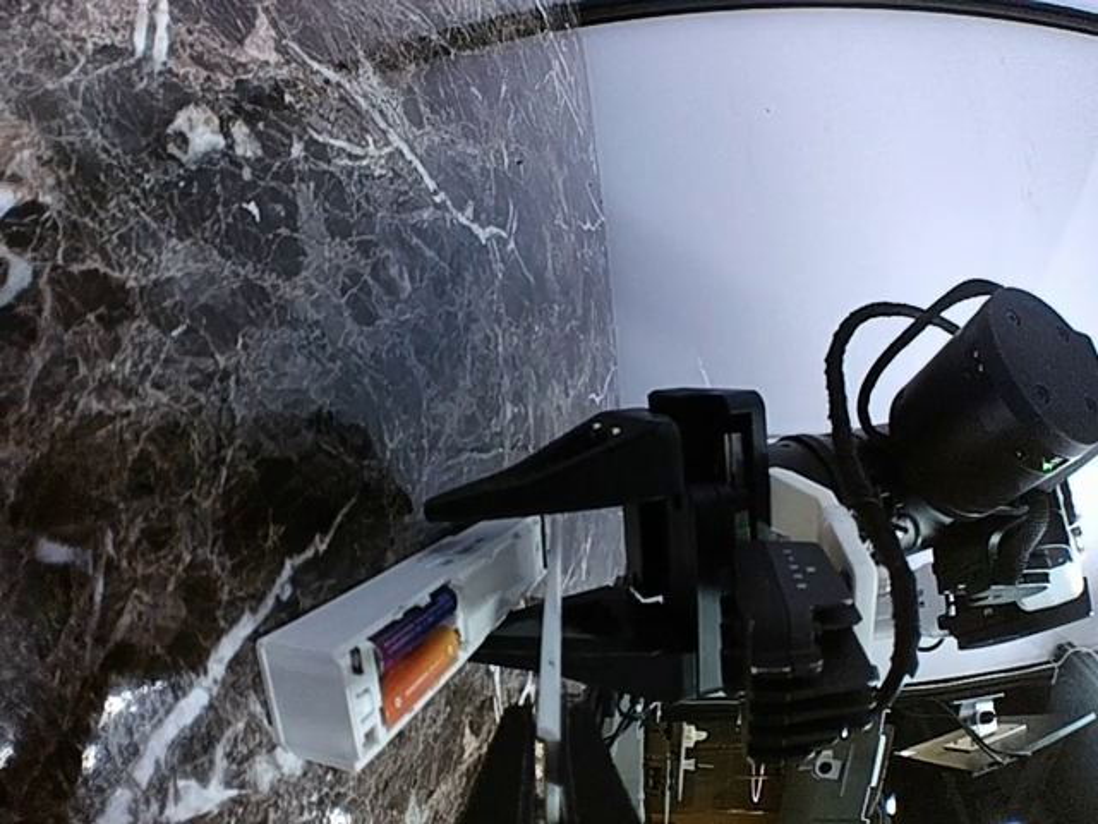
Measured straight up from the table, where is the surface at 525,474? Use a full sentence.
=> Measured up from the table, the surface at 525,474 is at 39 mm.
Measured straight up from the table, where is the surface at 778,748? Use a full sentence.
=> The surface at 778,748 is 104 mm above the table.
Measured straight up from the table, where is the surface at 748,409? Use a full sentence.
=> Measured up from the table, the surface at 748,409 is at 104 mm.
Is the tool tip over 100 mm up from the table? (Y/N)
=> N
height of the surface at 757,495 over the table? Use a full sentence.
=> Relative to the table, the height of the surface at 757,495 is 106 mm.
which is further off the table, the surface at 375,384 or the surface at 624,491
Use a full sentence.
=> Of the surface at 375,384 and the surface at 624,491, the surface at 624,491 is higher.
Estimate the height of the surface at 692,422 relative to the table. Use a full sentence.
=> Relative to the table, the height of the surface at 692,422 is 87 mm.
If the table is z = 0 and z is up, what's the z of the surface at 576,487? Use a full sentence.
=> Relative to the table, the height of the surface at 576,487 is 54 mm.
